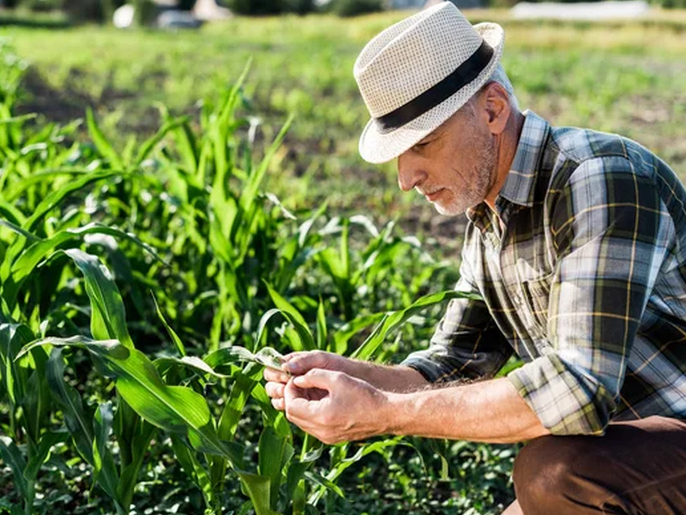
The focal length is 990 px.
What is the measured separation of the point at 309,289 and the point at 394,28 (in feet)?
5.75

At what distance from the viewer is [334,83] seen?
11321 millimetres

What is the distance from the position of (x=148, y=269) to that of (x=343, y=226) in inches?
25.5

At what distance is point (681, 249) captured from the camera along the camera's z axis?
6.15 ft

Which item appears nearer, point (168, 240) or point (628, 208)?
point (628, 208)

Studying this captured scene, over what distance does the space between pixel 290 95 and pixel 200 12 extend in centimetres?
5848

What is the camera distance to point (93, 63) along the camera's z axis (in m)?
13.6

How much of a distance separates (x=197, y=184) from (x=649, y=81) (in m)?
9.76

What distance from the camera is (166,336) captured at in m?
3.35

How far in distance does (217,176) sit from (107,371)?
1321 mm

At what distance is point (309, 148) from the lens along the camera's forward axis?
7.41 meters

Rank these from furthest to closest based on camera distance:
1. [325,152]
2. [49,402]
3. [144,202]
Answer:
[325,152], [144,202], [49,402]

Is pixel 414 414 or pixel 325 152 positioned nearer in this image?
pixel 414 414

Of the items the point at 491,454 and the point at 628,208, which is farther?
the point at 491,454

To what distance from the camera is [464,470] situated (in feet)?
9.04

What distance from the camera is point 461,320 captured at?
7.51 ft

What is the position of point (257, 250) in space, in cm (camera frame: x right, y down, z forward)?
(-28, -2, 322)

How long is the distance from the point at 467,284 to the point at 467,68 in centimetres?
59

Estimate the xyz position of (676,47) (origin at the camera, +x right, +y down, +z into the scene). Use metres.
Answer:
(7.68, -4.84, 22.93)

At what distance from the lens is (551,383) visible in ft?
5.57

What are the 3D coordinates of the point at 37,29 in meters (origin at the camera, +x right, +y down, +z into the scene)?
(-8.37, -6.24, 27.24)

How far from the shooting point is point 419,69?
6.16 feet

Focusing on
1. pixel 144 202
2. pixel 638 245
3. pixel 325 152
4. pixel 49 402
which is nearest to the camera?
pixel 638 245
